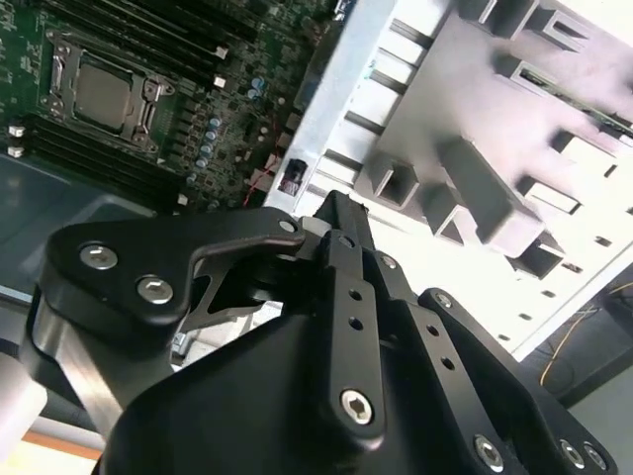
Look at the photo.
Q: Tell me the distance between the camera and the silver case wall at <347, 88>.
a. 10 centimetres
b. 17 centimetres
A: b. 17 centimetres
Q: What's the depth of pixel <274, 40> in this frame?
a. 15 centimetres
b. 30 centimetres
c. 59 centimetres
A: b. 30 centimetres
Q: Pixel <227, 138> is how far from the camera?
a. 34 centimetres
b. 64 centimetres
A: a. 34 centimetres
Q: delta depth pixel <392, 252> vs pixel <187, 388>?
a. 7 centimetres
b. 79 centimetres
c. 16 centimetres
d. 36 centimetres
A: d. 36 centimetres
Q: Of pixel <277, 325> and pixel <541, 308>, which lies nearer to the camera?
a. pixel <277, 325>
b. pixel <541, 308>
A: a. pixel <277, 325>
